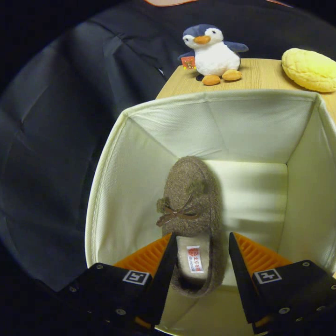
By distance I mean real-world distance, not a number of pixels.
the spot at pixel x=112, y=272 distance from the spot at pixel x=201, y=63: 46.2 centimetres
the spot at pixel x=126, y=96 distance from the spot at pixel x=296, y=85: 71.9 centimetres
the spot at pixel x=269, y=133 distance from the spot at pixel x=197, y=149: 10.3 centimetres
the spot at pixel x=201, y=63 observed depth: 30.4 centimetres
